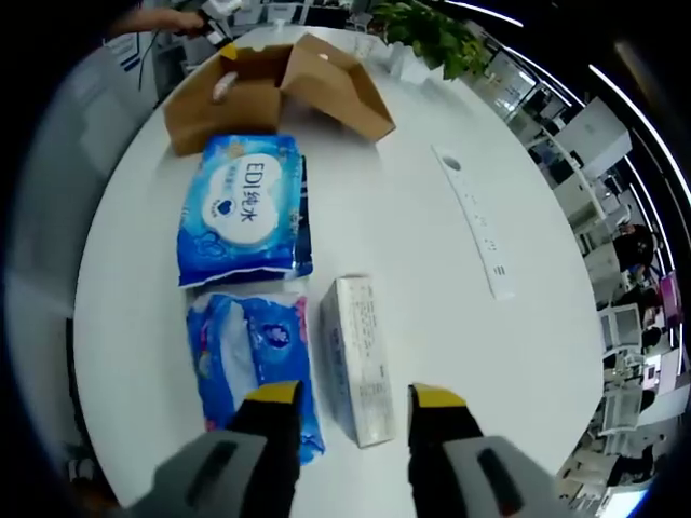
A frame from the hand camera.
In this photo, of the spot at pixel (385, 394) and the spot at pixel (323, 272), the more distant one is the spot at pixel (323, 272).
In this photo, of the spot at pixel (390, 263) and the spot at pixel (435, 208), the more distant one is the spot at pixel (435, 208).
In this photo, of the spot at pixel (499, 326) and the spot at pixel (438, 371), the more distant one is the spot at pixel (499, 326).
